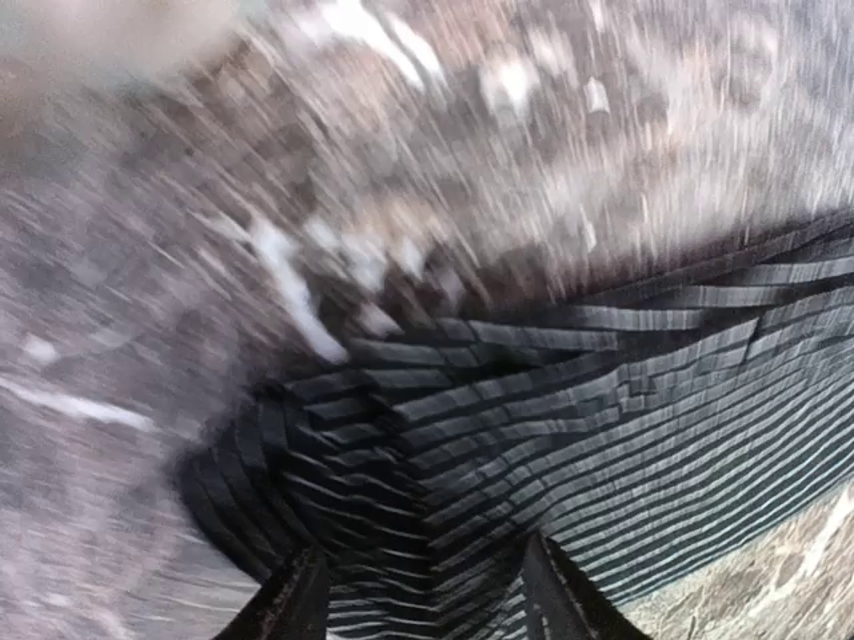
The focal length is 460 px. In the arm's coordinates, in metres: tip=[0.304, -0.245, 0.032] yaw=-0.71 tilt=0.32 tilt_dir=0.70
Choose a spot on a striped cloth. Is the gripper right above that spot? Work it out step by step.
Striped cloth: at (647, 423)
Where the gripper would land: (422, 528)
Offset right in the picture ≈ 0.058 m
Offset up in the picture ≈ 0.026 m
Picture right, in the arm's axes = (cos(yaw), sin(yaw)) = (cos(-0.71), sin(-0.71)) = (0.758, -0.652)
Picture up, in the arm's axes = (-sin(yaw), cos(yaw)) = (0.652, 0.758)
Move = offset right · picture right + offset up · picture up = 0.058 · (0.758, -0.652) + 0.026 · (0.652, 0.758) = (0.061, -0.018) m
New position = tip + move = (0.304, -0.245) + (0.061, -0.018) = (0.365, -0.263) m
Distance to move = √(0.061² + (-0.018)²) = 0.064 m
Lined up (within 0.02 m)? 0.064 ≥ 0.02, so no
